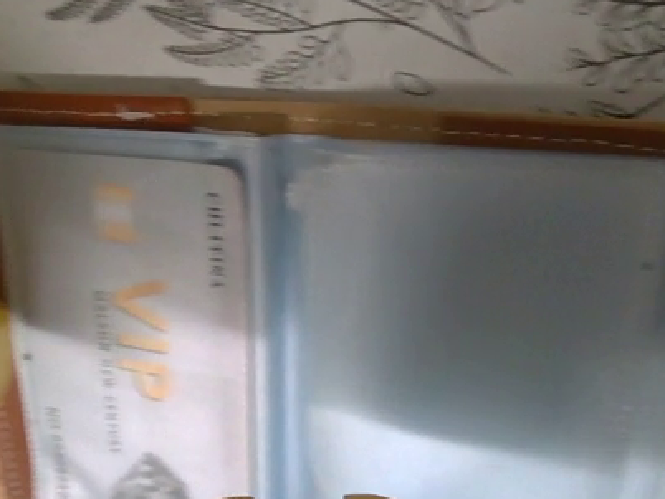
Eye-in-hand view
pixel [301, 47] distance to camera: 0.111 m
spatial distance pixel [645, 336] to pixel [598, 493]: 0.032 m
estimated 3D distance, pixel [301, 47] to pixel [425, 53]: 0.021 m
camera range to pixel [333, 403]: 0.125 m
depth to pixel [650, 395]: 0.110 m
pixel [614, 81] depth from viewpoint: 0.101 m
